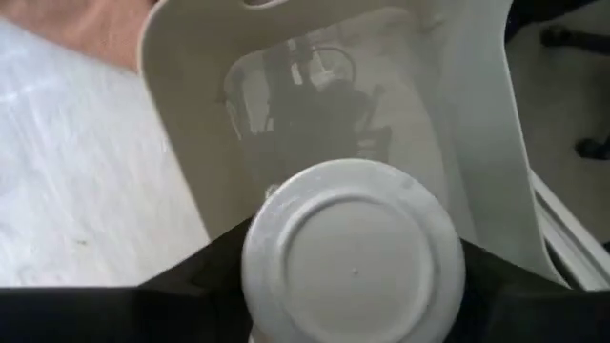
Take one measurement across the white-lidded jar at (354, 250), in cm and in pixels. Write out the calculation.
Real size ≈ 4.6 cm
Edge pixels: (243, 250), (462, 250)
Size in pixels = 462 - 243 = 219 px
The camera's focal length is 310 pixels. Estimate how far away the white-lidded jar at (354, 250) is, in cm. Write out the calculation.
Depth = focal length * real size / size in pixels = 310 * 4.6 / 219 = 6.5 cm
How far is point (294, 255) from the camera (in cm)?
6.4
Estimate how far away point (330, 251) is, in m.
0.064
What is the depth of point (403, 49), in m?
0.185
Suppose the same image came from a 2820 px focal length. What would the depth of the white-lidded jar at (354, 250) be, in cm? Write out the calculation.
Depth = focal length * real size / size in pixels = 2820 * 4.6 / 219 = 59.2 cm
